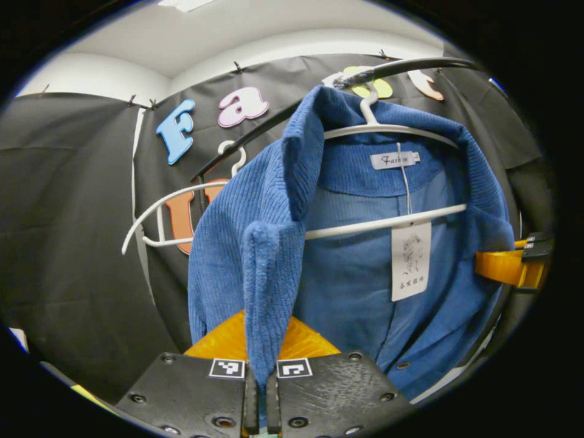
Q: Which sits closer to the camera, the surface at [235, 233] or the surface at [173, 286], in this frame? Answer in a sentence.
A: The surface at [235, 233] is closest.
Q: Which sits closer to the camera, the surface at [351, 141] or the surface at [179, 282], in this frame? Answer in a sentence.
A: The surface at [351, 141] is closest.
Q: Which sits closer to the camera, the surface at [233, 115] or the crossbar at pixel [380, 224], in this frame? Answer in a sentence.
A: The crossbar at pixel [380, 224] is closest.
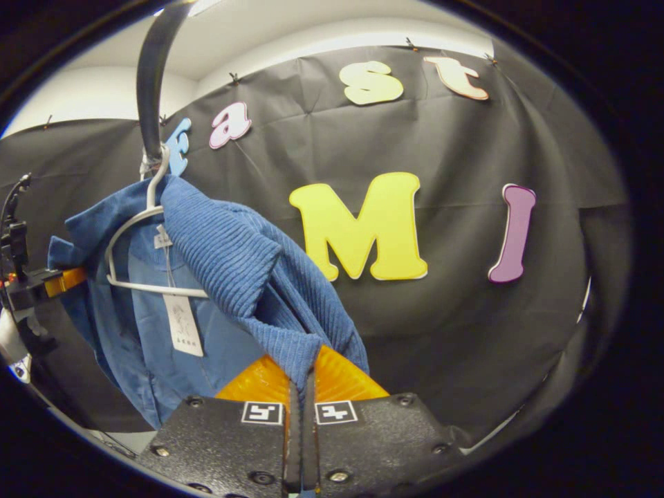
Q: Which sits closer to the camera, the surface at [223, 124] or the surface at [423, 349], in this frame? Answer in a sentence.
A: The surface at [423, 349] is closest.
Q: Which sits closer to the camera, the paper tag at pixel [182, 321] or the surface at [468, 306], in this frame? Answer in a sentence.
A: The paper tag at pixel [182, 321] is closest.
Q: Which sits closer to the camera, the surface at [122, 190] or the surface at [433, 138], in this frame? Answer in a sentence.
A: The surface at [122, 190] is closest.
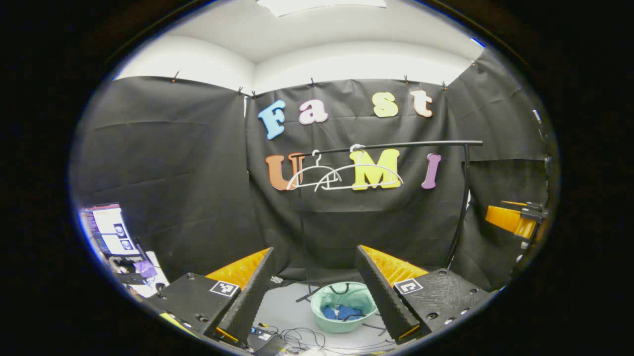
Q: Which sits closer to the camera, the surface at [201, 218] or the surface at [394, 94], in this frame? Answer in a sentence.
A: The surface at [201, 218] is closest.
